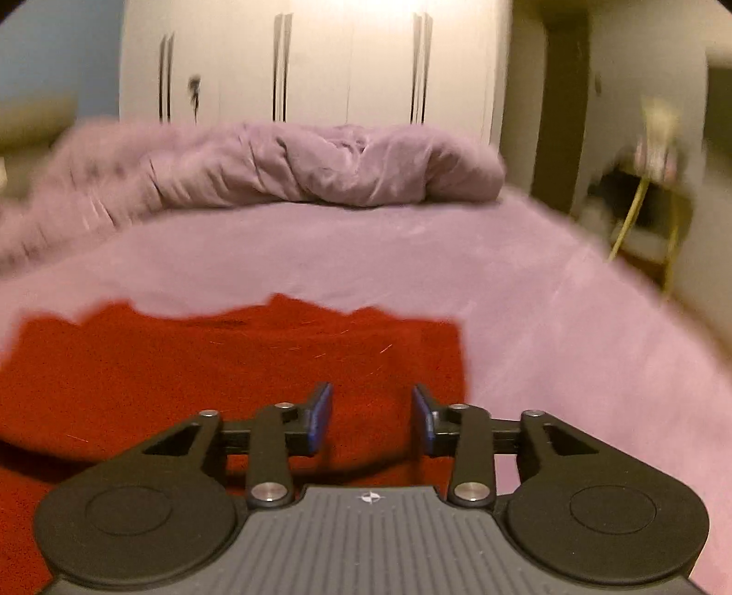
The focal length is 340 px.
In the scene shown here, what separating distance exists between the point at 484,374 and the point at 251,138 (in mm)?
725

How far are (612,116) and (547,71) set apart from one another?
1.353 meters

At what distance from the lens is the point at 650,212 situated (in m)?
1.484

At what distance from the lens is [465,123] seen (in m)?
1.748

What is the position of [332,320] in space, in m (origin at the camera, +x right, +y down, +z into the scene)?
(-0.028, 0.019, 0.291)

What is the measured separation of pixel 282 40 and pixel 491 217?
1.736 meters

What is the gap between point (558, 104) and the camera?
8.687ft

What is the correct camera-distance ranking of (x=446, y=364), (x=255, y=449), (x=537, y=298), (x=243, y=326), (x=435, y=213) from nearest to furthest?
(x=255, y=449)
(x=446, y=364)
(x=243, y=326)
(x=537, y=298)
(x=435, y=213)

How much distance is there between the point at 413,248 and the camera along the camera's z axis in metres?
0.500

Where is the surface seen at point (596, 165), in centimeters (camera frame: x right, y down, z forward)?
(186.2, -109.7, 218.9)

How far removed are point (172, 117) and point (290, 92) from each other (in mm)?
799

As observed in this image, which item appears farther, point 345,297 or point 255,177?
point 255,177

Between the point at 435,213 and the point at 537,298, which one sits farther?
the point at 435,213

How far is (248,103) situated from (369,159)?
58.79 inches

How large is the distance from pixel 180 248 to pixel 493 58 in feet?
6.346

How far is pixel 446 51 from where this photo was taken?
1531 mm

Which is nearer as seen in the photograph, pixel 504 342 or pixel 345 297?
pixel 504 342

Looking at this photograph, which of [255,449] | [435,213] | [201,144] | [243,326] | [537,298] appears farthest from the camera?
[201,144]

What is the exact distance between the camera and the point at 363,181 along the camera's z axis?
0.694m

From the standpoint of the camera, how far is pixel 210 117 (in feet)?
5.711

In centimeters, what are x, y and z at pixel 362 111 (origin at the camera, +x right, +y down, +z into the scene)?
(-2.5, -105.6, 175.4)

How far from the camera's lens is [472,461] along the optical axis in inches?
2.59

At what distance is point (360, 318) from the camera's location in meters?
0.282
